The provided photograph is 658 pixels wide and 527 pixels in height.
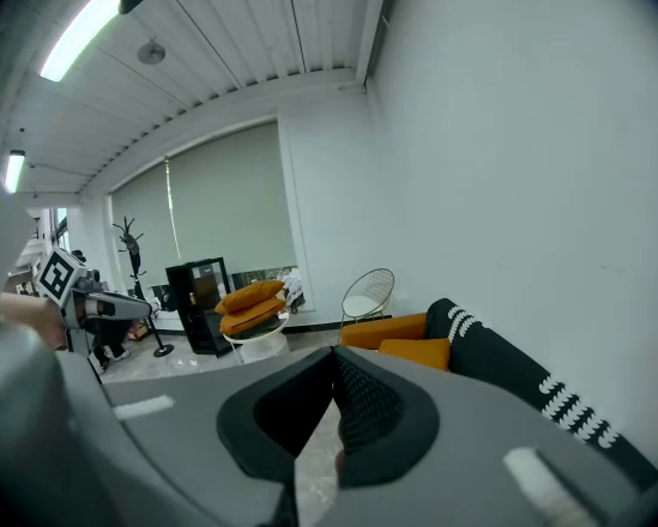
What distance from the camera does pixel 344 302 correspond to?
67.63 inches

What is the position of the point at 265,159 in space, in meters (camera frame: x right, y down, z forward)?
(-0.730, -1.179, 1.853)

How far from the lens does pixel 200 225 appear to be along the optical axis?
2.067m

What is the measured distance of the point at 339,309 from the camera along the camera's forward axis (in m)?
2.000

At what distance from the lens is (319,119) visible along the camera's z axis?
5.341 feet

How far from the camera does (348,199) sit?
176.3 centimetres

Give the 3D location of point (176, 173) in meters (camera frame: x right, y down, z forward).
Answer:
(-2.118, -1.243, 1.942)

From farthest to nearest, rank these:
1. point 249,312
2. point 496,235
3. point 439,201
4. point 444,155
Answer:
1. point 249,312
2. point 439,201
3. point 444,155
4. point 496,235

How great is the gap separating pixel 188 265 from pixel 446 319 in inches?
87.33

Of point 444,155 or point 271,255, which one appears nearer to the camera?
point 444,155

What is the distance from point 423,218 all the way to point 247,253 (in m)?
1.900

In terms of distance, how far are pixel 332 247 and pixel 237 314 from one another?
1093 mm

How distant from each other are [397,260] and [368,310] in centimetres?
62.0

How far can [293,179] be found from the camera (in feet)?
5.852

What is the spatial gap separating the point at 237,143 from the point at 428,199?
7.152ft

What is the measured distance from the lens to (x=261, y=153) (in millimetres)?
1842

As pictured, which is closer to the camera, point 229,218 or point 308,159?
point 308,159

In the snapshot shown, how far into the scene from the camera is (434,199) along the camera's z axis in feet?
3.309

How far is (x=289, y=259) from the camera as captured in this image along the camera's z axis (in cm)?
205.7

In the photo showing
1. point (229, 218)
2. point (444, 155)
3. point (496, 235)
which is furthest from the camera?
point (229, 218)

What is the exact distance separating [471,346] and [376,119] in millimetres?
2029

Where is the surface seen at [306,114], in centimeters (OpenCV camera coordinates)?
(-25.5, -161.0, 162.9)
